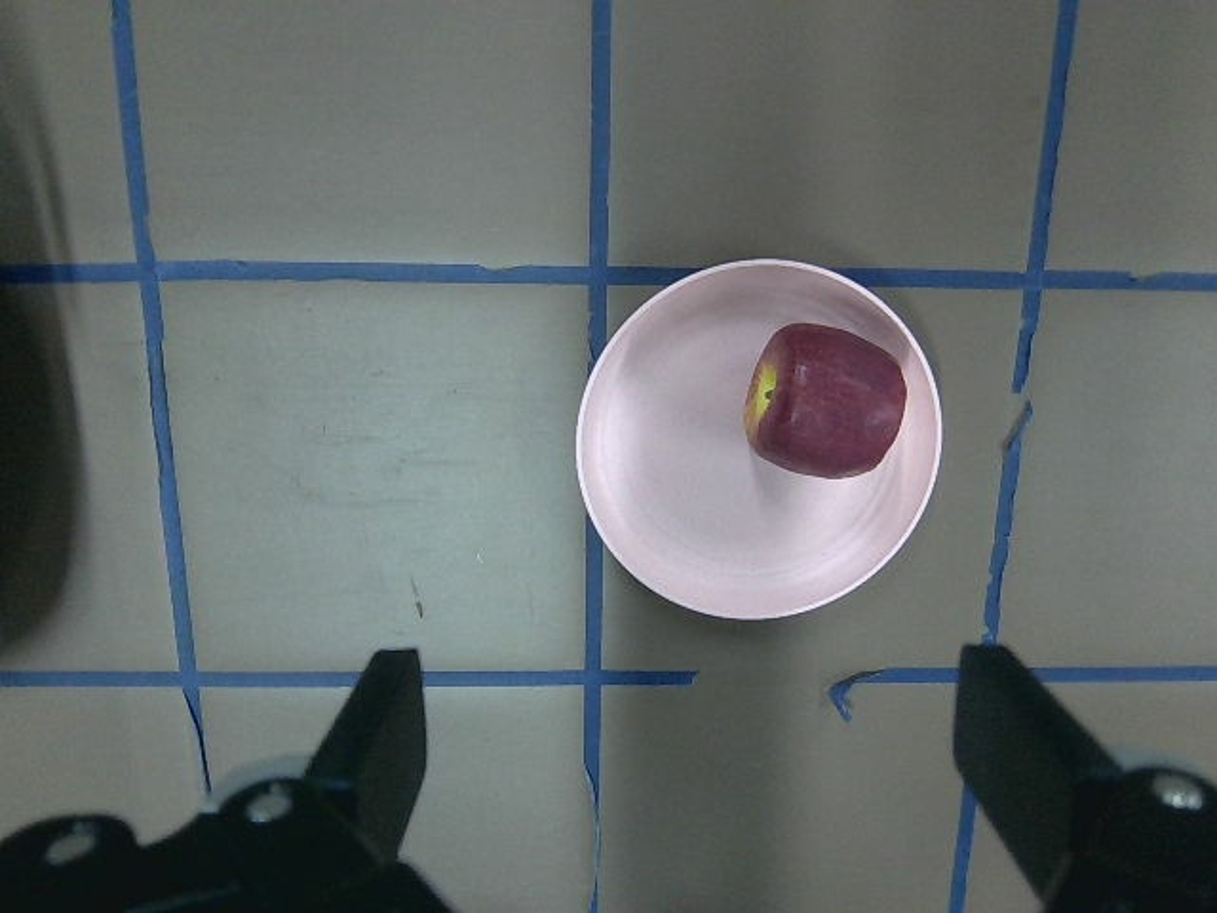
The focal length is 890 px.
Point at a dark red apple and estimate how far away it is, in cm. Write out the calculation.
Pixel: (828, 400)
Opposite edges: (749, 383), (903, 422)
Span in pixels = sqrt((903 - 749)^2 + (422 - 383)^2) = 159 px
Physical span ≈ 8.0 cm
Depth = focal length * physical span / span in pixels = 890 * 8.0 / 159 = 44.8 cm
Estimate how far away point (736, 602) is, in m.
0.501
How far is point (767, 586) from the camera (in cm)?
50.8
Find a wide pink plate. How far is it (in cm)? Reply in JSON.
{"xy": [666, 478], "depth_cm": 50.1}
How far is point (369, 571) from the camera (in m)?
0.515
